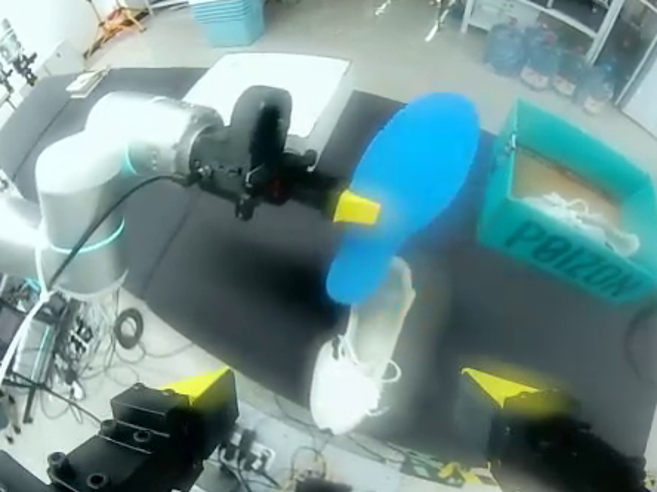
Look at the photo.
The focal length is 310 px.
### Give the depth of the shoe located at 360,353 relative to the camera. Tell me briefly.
Looks like 42.6 cm.

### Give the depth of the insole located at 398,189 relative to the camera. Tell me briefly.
Looks like 26.5 cm.

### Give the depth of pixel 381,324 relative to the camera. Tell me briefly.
Looks like 44.4 cm.

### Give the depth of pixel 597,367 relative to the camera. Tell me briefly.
Looks like 42.1 cm.

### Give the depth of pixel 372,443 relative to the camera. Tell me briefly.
Looks like 100.9 cm.

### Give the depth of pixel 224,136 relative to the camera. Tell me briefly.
Looks like 26.9 cm.

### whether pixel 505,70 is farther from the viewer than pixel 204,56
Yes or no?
No

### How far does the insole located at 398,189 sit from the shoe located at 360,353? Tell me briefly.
Roughly 26.0 cm in a straight line.

